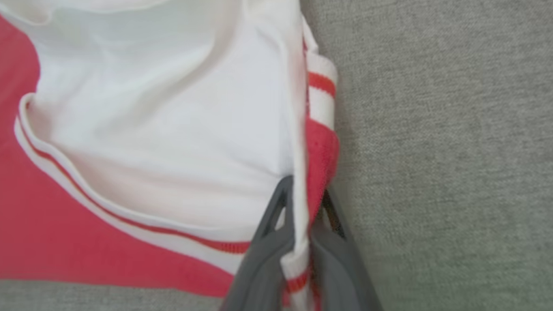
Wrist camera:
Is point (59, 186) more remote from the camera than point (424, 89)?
Yes
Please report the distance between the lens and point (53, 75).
16.7 centimetres
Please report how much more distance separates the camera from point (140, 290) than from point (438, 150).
2.4 centimetres
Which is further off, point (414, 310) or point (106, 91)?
Point (106, 91)
